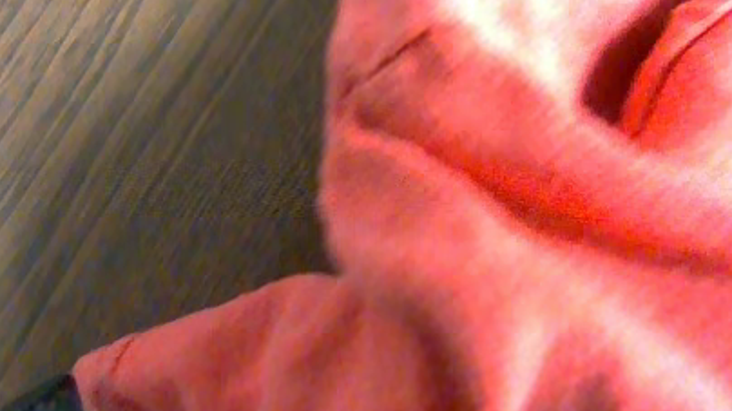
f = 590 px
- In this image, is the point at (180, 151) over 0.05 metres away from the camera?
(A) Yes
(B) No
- A
